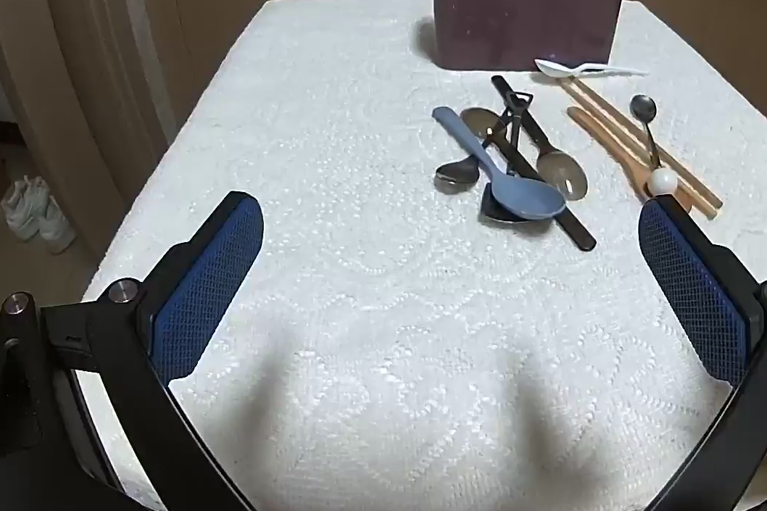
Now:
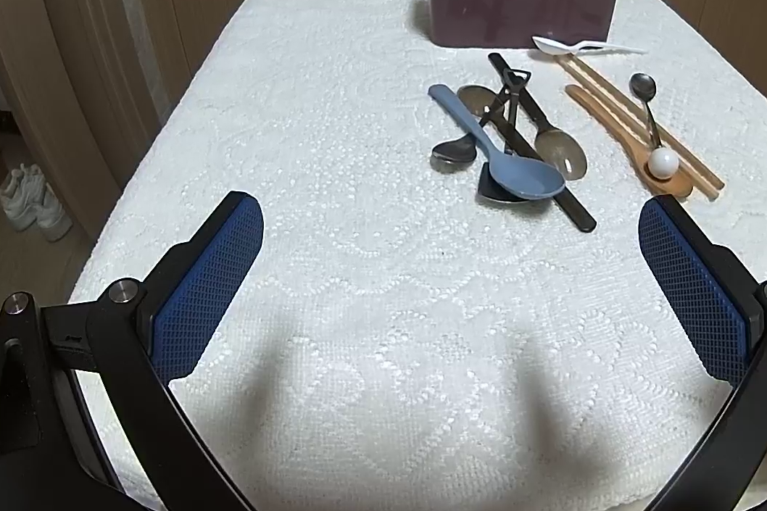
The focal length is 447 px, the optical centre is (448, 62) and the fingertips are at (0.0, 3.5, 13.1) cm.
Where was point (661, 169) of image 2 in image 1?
[660, 188]
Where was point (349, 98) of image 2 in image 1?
[355, 119]
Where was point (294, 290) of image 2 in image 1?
[301, 305]
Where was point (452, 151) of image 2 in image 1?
[455, 171]
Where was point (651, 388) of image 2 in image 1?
[649, 401]
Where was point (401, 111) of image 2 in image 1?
[406, 132]
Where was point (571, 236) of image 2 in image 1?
[572, 255]
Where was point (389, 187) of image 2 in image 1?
[394, 206]
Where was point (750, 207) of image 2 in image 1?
[749, 225]
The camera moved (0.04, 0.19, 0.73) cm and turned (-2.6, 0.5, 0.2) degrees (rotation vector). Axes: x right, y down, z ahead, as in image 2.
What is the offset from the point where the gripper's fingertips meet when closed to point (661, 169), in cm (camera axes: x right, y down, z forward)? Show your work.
Match in image 1: (660, 188)
Lens distortion: too large to triangulate
Depth by eye ≈ 26.3 cm
Right of the camera ≈ 13.9 cm
Down from the camera ≈ 7.0 cm
Offset = (right, down, depth) - fingertips = (13.9, 7.0, 26.3) - (0.0, 3.5, 13.1) = (13.9, 3.5, 13.2) cm
If I closed now, would that point be between the fingertips? no
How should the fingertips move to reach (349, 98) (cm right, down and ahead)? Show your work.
Match in image 1: (355, 119)
Lens distortion: small
Corrected for the turn = (355, 119) rotated by (2.6, -0.5, -0.2) degrees = (352, 99)
Parallax in x = 352 - 349 = 3 px, too small to triangulate
Depth by eye ≈ 35.0 cm
Right of the camera ≈ -7.9 cm
Down from the camera ≈ 2.9 cm
Offset = (right, down, depth) - fingertips = (-7.9, 2.9, 35.0) - (0.0, 3.5, 13.1) = (-7.9, -0.6, 21.9) cm
If I closed now, would that point be between the fingertips? no
